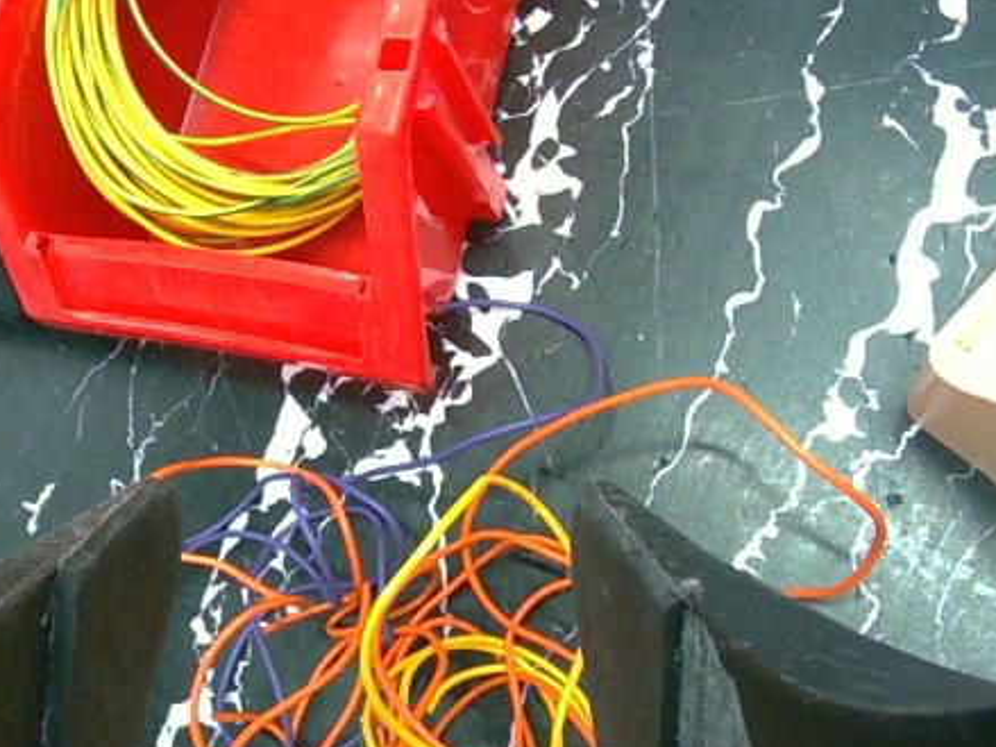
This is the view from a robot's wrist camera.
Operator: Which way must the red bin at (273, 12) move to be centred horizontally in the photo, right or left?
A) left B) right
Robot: B)
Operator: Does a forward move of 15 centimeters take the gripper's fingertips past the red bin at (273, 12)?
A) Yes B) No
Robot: B)
